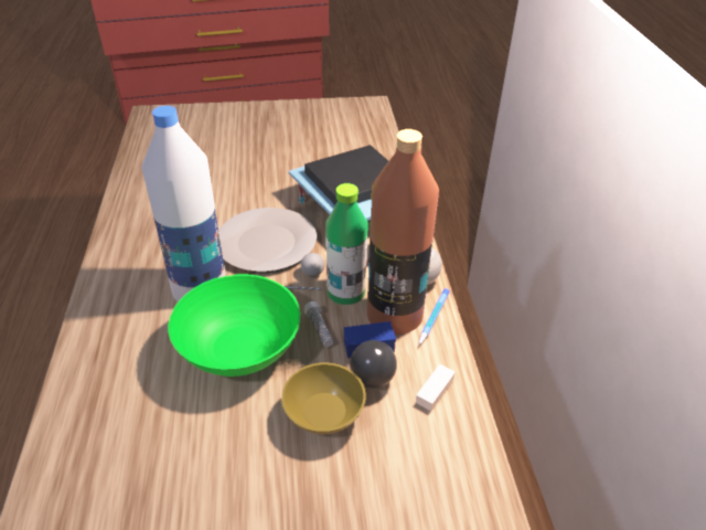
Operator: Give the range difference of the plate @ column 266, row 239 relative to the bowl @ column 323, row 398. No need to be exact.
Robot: Roughly 10 inches farther from the camera.
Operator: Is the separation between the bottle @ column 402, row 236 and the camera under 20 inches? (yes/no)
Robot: no
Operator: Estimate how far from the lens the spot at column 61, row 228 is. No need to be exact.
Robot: It's 87 inches away.
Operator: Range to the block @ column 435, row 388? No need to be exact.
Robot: Roughly 34 inches from the viewpoint.
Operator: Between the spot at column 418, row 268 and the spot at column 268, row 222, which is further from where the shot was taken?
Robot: Probably the spot at column 268, row 222.
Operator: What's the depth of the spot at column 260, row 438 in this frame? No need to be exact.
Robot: Close to 32 inches.
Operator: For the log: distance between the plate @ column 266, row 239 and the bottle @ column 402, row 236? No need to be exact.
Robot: They're about 14 inches apart.
